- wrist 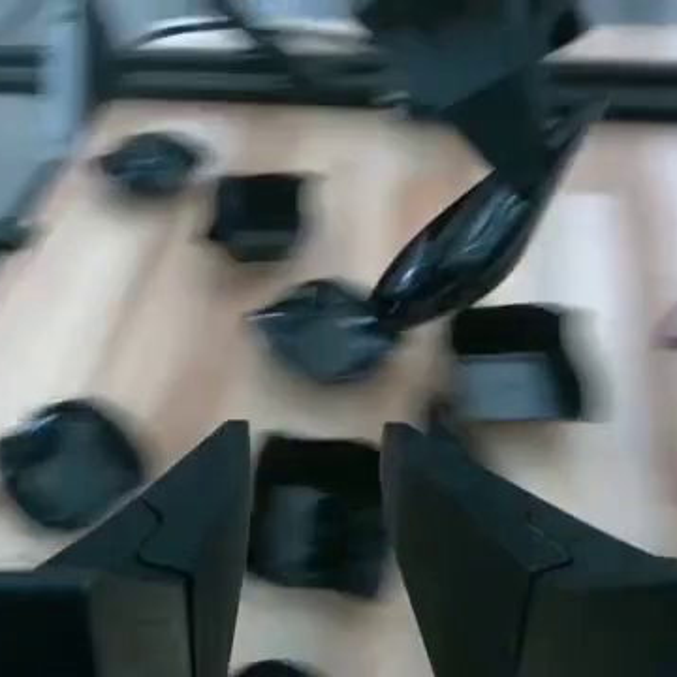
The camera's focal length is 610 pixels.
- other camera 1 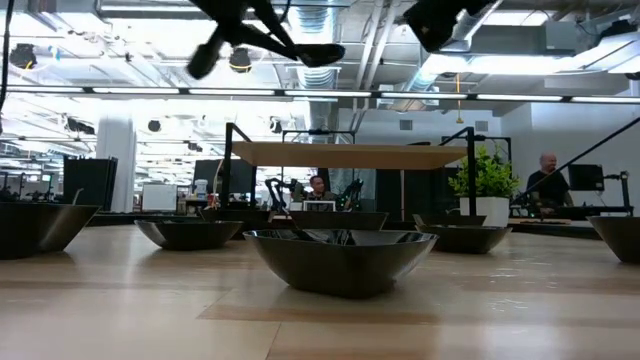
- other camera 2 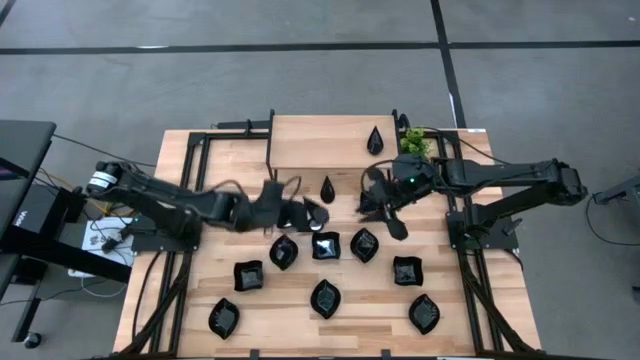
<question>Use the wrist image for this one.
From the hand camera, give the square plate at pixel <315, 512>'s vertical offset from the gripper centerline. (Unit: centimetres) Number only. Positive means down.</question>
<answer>+16.4</answer>
